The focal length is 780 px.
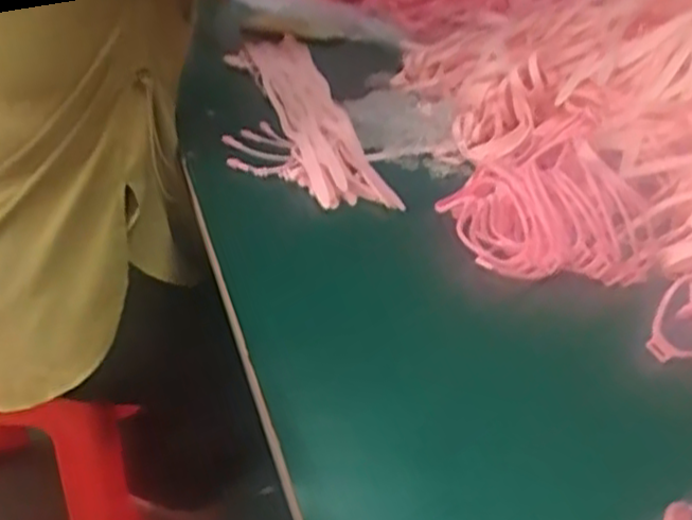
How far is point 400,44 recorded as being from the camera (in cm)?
118.9

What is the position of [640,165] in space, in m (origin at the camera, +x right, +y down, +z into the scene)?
(0.291, -0.094, 0.785)

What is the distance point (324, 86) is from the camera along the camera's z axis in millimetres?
1019

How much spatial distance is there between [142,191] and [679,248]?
1.765 ft

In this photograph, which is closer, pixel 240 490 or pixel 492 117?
pixel 492 117

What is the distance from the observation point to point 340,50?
1150 mm

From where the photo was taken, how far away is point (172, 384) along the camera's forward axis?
1.019m

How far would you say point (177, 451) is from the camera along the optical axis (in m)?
1.090

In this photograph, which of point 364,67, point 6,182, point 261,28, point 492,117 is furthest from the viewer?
point 261,28

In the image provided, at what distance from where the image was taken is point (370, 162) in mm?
843

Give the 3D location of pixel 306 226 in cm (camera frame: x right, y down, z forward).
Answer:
(-3.6, -3.1, 71.9)

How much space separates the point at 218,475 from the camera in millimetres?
1139

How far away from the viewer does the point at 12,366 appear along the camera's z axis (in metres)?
1.150

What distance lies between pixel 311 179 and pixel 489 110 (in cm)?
24.0

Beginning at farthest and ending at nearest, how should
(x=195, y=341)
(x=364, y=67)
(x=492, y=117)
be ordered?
(x=364, y=67), (x=195, y=341), (x=492, y=117)

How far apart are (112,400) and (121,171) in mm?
355

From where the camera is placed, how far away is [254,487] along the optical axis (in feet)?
3.832

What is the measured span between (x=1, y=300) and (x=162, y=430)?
0.909 feet

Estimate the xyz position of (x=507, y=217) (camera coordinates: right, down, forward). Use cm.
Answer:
(14.5, -3.9, 70.7)

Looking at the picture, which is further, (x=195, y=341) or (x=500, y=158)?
(x=195, y=341)

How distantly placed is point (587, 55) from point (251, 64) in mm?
441

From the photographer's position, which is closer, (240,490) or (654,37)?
(654,37)

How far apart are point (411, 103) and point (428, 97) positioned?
32mm
